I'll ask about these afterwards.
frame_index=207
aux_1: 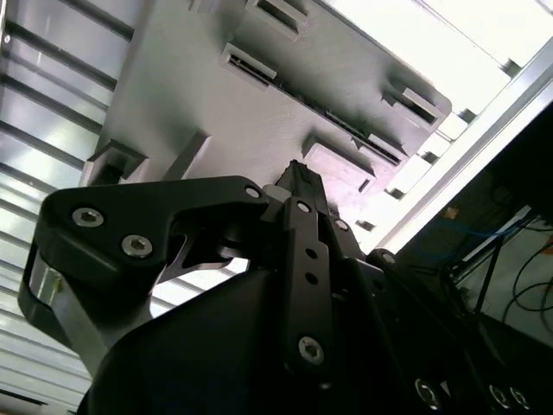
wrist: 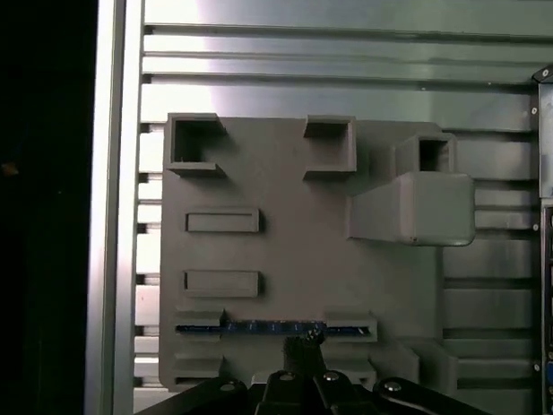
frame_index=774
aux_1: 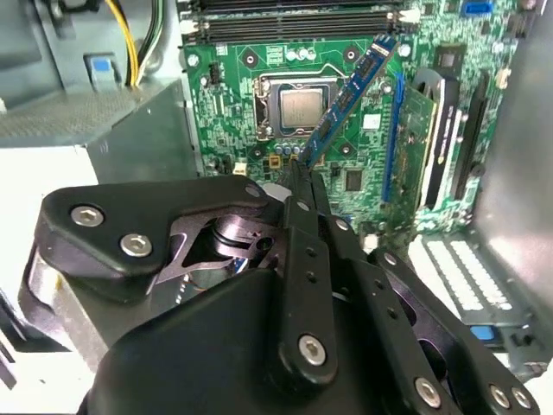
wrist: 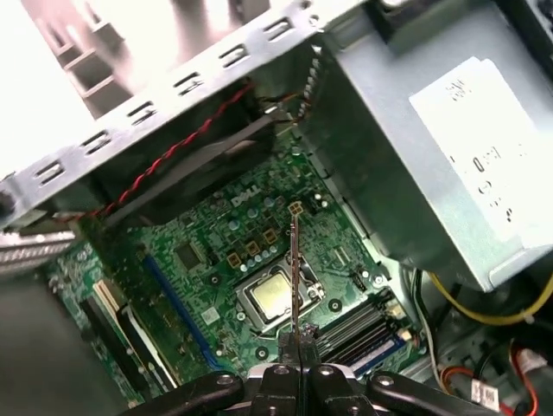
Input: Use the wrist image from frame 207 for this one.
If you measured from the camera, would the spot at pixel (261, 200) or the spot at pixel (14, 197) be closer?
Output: Looks like the spot at pixel (261, 200).
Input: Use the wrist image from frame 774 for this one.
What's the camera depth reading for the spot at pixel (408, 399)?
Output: 3.8 inches, roughly.
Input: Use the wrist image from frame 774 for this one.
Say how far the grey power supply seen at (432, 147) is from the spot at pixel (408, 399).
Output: Around 4.2 inches, point to point.
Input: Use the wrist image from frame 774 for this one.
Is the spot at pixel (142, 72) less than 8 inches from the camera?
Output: Nope
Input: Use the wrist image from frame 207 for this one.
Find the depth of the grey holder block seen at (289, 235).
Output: Roughly 10.6 inches from the viewpoint.
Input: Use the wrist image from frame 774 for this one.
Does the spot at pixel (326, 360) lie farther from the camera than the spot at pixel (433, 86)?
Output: Yep
